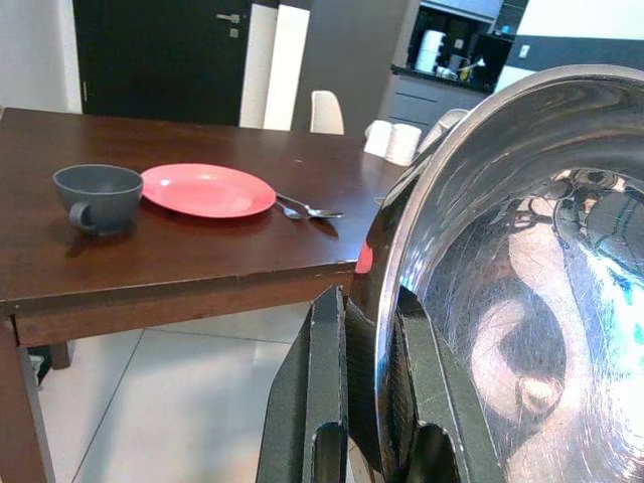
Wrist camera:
I'd like the distance from the camera to pixel column 31, row 275. Use millimeters. Answer in a sentence.
The camera depth at pixel column 31, row 275 is 396mm.
I'd like the distance from the camera to pixel column 86, row 299. Use millimeters. Answer in a sentence.
The camera depth at pixel column 86, row 299 is 398mm.
I'd like the distance from the camera to pixel column 531, row 328. Use millimeters. Answer in a sentence.
The camera depth at pixel column 531, row 328 is 139mm.
I'd like the distance from the camera to pixel column 579, row 218. Use millimeters. Answer in a sentence.
The camera depth at pixel column 579, row 218 is 148mm.
